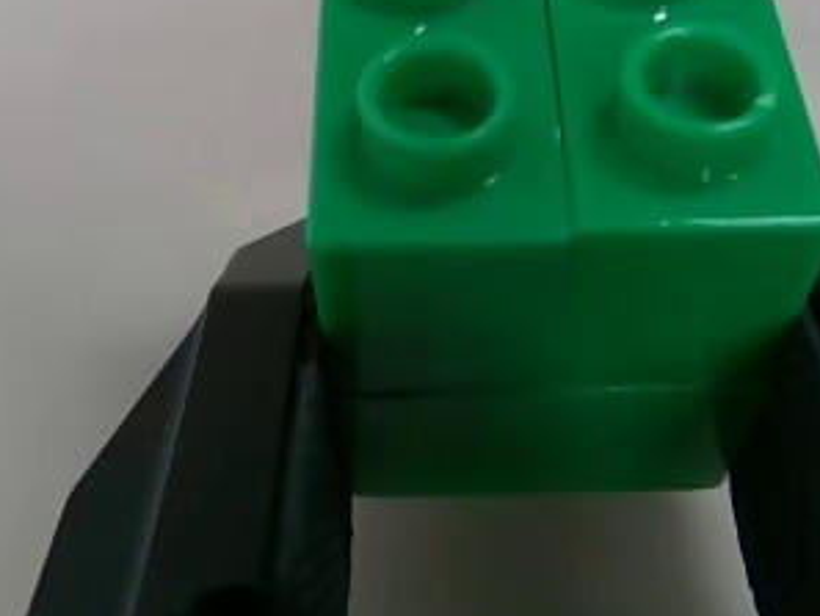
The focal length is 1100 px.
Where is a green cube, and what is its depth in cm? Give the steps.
Location: (437, 225)
Edges: (316, 135), (559, 135)
Size in the image = 559 - 316 = 243 px
Physical size ~ 1.6 cm
Depth = focal length * physical size / size in the image = 1100 * 1.6 / 243 = 7.2 cm
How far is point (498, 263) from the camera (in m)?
0.070
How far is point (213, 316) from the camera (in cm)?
7.6
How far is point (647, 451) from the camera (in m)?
0.086
